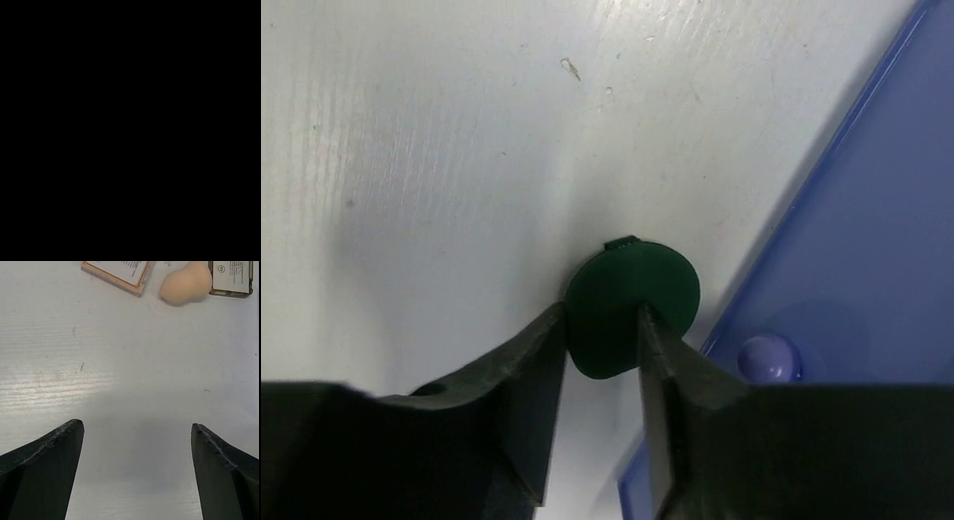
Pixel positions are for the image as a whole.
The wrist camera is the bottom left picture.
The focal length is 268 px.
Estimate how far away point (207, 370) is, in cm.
31.1
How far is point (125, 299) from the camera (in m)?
0.294
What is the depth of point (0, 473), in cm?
7.5
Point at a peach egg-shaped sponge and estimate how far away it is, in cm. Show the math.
Position in the image: (185, 281)
Edges: (163, 299), (209, 272)
Size in the image = √((209 − 163)² + (299 − 272)²) = 53 px
True size ≈ 5.4 cm
Depth = focal length × true size ÷ size in the image = 268 × 5.4 ÷ 53 = 27.3 cm
